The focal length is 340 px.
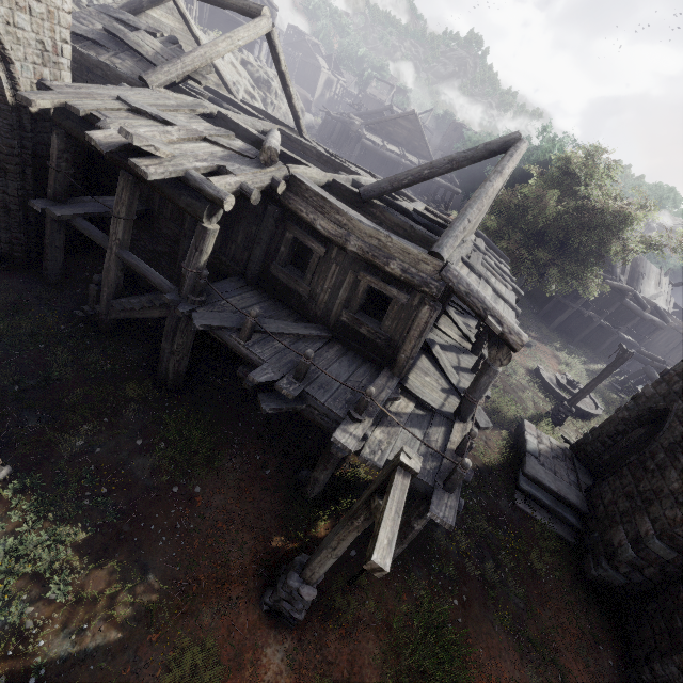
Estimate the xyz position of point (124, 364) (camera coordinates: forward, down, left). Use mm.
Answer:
(9086, 610, 5778)

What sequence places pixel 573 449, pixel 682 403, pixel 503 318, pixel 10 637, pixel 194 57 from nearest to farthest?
pixel 10 637 < pixel 503 318 < pixel 194 57 < pixel 682 403 < pixel 573 449

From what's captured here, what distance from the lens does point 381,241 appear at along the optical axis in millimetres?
7977

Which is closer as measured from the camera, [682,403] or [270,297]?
[270,297]

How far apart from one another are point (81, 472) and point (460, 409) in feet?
27.8

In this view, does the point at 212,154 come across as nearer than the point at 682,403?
Yes

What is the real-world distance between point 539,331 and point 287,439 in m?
25.8

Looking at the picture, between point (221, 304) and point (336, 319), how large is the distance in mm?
2914

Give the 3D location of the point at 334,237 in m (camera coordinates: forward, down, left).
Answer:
(8.30, -2.53, 0.17)

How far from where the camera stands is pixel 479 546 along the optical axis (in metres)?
9.88

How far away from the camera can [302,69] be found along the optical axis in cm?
6681

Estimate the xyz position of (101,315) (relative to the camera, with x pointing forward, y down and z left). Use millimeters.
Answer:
(9250, -708, 6489)

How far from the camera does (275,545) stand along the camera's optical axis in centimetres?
743

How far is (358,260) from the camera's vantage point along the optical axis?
8383 mm

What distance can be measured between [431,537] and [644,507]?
6536 mm

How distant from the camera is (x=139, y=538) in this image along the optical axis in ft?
21.2

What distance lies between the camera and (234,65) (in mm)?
25625

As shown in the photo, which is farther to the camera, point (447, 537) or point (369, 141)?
point (369, 141)

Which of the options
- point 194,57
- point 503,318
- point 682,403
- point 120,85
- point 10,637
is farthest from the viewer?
point 682,403

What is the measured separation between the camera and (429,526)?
9211 mm

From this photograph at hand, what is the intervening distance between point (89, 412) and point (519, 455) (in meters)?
14.2

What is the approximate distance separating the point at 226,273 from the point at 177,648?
8.25 metres

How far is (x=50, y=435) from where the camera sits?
6.95m
